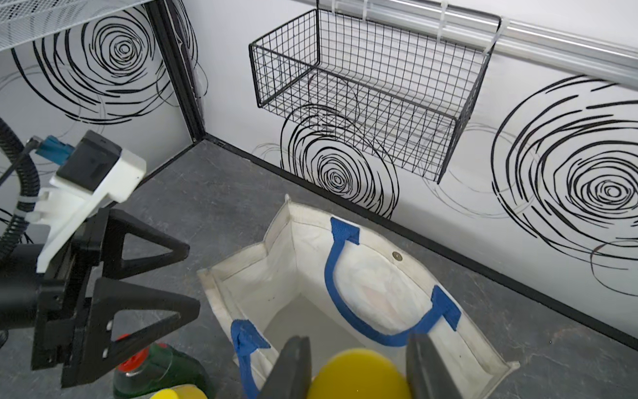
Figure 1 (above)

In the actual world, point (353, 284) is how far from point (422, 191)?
26.0 cm
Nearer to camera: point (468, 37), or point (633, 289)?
point (468, 37)
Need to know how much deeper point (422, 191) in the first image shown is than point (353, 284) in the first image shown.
16.3 cm
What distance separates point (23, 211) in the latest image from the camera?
25.5 cm
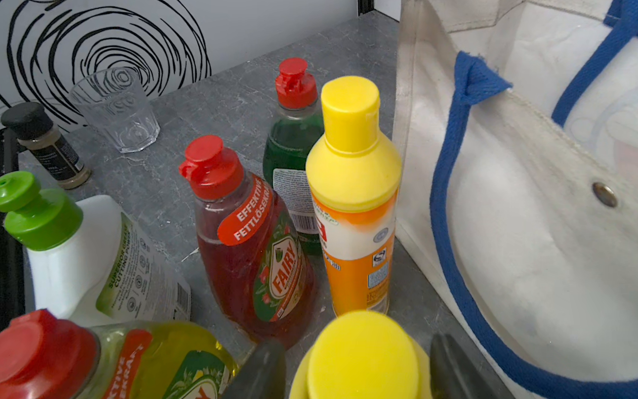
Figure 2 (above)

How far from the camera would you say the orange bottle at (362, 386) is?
8.0 cm
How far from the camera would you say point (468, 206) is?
23.5 cm
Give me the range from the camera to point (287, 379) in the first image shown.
8.1 cm
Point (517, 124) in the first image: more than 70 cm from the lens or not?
no
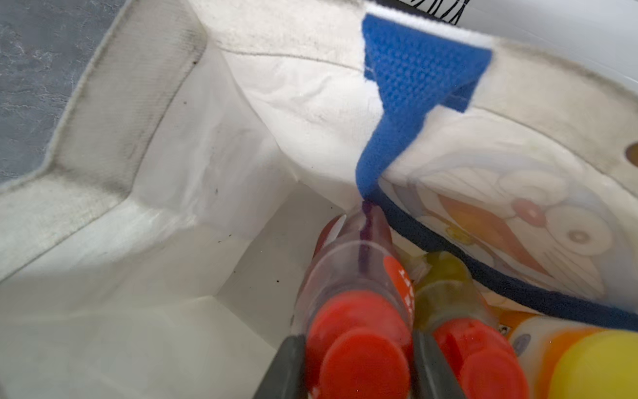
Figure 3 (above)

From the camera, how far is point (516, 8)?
31.2 cm
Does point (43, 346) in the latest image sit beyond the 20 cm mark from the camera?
no
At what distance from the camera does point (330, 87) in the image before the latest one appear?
15.3 cm
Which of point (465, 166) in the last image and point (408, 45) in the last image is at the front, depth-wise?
point (408, 45) in the last image
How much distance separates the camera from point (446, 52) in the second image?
19.2 cm
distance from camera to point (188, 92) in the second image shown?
60.1 cm
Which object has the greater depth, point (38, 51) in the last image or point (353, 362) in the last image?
point (38, 51) in the last image
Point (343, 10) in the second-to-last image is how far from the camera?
76.1 cm
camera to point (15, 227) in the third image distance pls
9.9 cm
